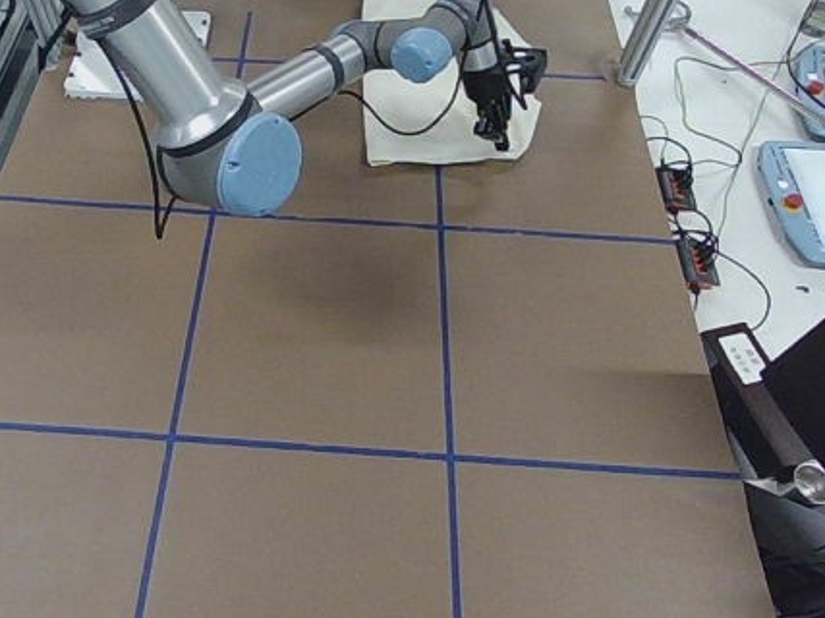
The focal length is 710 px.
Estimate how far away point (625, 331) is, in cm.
112.6
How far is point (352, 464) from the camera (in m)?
1.00
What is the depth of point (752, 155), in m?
1.48
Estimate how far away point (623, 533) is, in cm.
95.3
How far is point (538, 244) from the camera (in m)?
1.22
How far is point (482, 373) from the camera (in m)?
1.08
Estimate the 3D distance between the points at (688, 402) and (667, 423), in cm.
5.2
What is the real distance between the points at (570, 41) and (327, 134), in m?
0.59
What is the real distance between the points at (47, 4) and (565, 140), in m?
1.04
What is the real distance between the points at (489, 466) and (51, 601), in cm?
60.6
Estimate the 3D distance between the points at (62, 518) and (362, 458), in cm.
41.5
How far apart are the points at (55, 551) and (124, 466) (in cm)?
13.5
